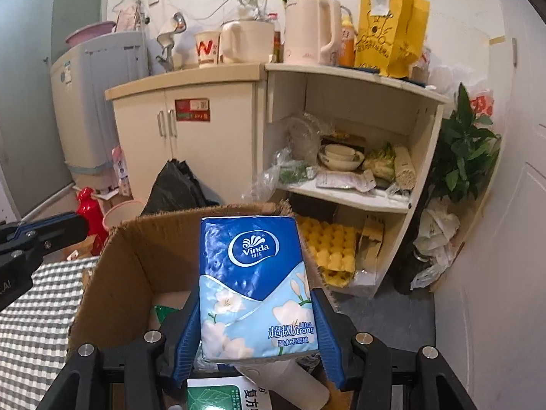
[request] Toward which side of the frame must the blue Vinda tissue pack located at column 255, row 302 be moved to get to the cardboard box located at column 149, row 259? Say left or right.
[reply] left
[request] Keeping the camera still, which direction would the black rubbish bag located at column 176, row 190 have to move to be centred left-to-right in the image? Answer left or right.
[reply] right
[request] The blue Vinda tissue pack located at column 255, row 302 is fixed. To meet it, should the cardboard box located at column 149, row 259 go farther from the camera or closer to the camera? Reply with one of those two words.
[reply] closer
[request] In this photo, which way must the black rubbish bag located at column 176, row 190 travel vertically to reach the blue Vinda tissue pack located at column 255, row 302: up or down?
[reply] down
